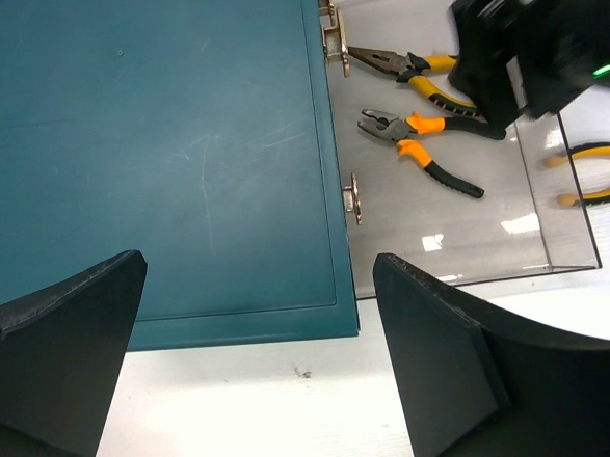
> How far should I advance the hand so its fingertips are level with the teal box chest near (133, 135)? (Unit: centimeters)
9.1 cm along the approach axis.
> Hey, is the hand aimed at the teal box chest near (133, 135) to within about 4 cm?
no
